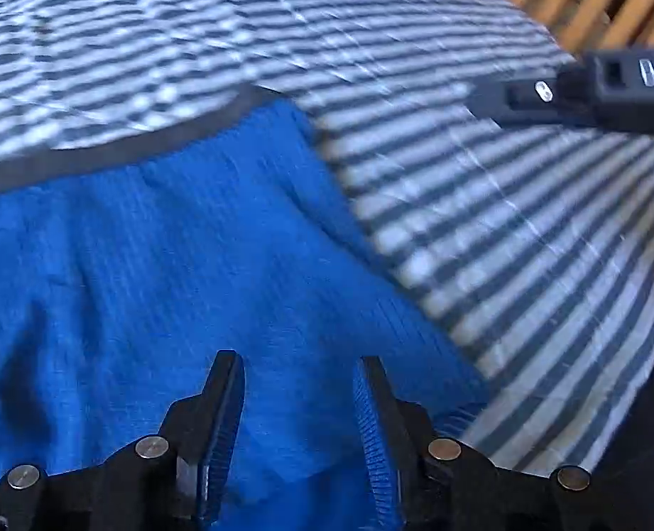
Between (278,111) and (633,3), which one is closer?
(278,111)

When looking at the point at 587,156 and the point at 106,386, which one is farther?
the point at 587,156

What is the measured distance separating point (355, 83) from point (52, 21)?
0.24m

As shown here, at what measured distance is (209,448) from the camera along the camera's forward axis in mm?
77

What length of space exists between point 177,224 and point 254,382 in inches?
3.22

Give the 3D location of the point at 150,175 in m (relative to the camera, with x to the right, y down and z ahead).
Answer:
(-0.089, -0.045, 0.206)

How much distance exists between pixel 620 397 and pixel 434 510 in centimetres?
22.5

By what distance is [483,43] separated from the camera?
39.4 cm

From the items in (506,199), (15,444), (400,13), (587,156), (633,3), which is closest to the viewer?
(15,444)

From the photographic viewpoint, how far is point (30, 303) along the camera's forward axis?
157 mm

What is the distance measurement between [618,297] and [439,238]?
0.488 feet

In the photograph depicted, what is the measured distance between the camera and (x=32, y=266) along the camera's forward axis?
165mm

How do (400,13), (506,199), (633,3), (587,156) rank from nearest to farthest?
(506,199), (587,156), (400,13), (633,3)

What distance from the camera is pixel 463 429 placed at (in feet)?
0.60

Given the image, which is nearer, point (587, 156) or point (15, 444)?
point (15, 444)

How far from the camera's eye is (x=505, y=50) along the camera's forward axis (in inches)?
15.80

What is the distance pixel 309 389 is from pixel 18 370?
4.85 inches

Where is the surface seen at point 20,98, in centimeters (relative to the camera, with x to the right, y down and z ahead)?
(-18.9, -10.3, 20.9)

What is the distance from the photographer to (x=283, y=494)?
0.15 m

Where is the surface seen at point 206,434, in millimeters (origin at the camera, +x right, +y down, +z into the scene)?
(-24, 34, 80)

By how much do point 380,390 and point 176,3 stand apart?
0.34 m

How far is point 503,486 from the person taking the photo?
0.07m

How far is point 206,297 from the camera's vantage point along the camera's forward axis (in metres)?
0.18
